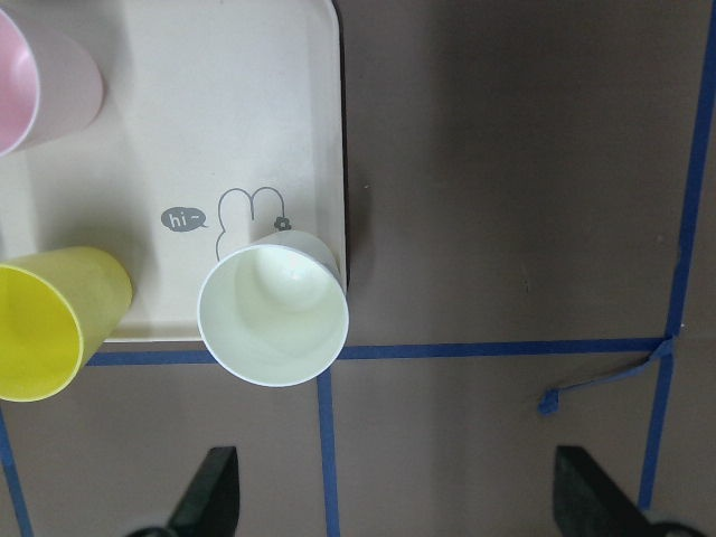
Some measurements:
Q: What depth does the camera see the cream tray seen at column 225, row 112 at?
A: 0.312 meters
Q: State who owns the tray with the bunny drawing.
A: Can't tell from the photo.
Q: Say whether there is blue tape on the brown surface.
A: Yes, there is.
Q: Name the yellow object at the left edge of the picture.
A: A cup.
